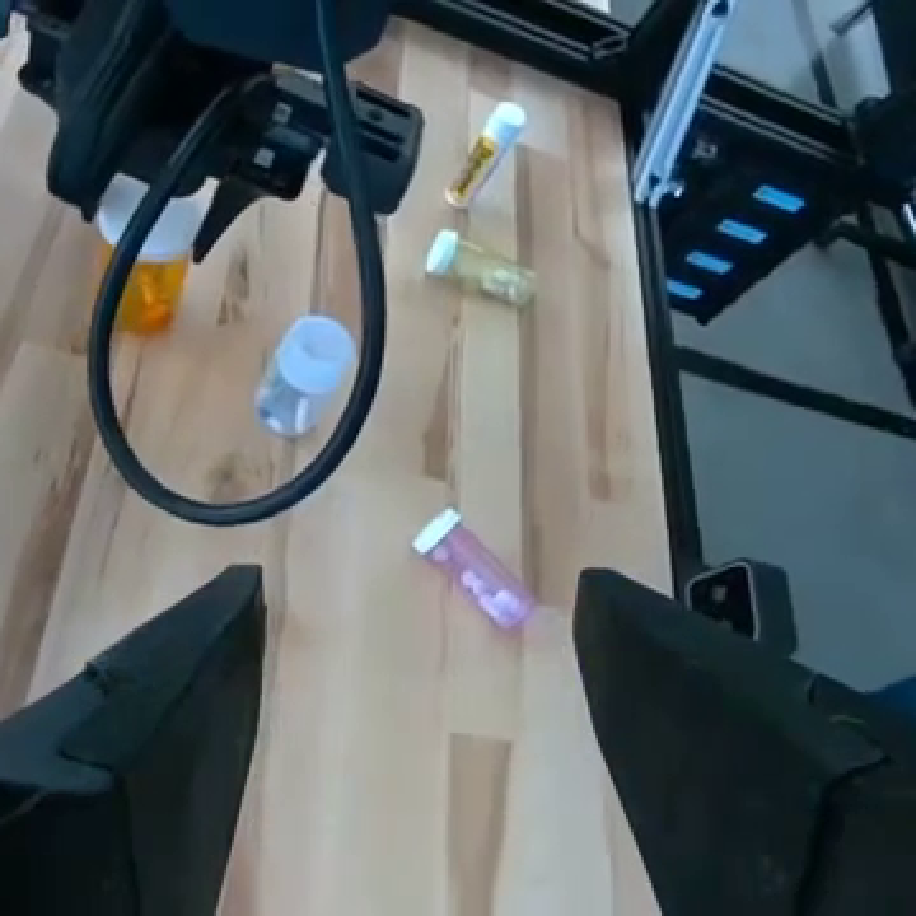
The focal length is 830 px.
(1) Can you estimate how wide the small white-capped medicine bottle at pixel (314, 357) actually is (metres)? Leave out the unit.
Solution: 0.031
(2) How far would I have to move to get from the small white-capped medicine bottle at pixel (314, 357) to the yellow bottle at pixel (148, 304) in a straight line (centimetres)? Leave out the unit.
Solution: 9.2
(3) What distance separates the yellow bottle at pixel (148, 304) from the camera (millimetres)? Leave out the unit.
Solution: 398
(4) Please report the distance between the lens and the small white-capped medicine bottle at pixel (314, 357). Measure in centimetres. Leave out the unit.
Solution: 36.7
